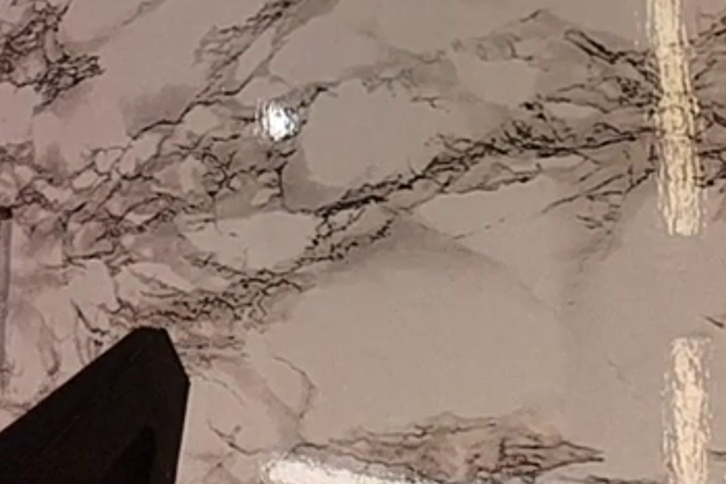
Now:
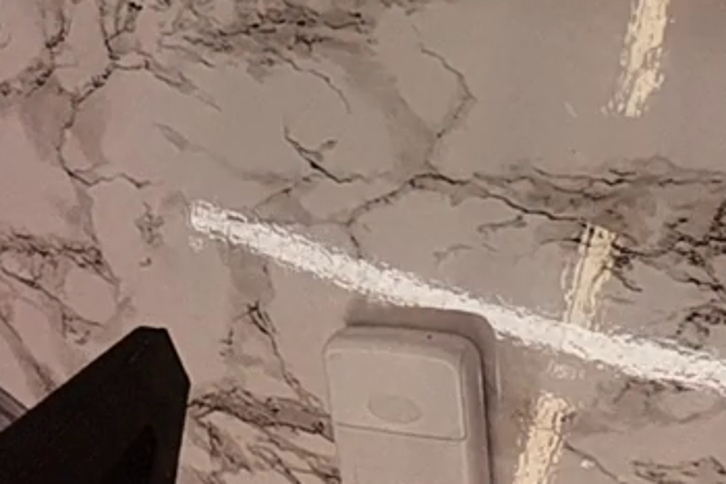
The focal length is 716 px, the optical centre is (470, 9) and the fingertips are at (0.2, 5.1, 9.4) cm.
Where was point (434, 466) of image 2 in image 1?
out of view
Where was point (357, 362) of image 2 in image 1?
out of view
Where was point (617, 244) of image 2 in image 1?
[436, 478]
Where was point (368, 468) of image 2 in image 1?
out of view
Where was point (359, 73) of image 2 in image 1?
[243, 378]
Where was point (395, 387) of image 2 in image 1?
out of view
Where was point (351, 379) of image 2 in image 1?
out of view
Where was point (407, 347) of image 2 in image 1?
out of view
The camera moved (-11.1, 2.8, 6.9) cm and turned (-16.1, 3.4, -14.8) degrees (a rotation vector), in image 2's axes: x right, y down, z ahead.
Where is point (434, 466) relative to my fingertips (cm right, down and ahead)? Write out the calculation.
Match in image 1: out of view, so can't triangulate
Depth ≈ 20.9 cm
Right of the camera ≈ -1.2 cm
Down from the camera ≈ 15.5 cm
From the fingertips = (right, down, depth) − fingertips = (-1.2, 15.5, 20.9) − (0.2, 5.1, 9.4) = (-1.4, 10.4, 11.5) cm
Between the fingers? no
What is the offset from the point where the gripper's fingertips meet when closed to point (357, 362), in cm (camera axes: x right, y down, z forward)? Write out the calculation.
Match in image 1: out of view, so can't triangulate
Depth ≈ 21.8 cm
Right of the camera ≈ -3.8 cm
Down from the camera ≈ 11.8 cm
From the fingertips = (right, down, depth) − fingertips = (-3.8, 11.8, 21.8) − (0.2, 5.1, 9.4) = (-4.0, 6.7, 12.4) cm
Between the fingers? no
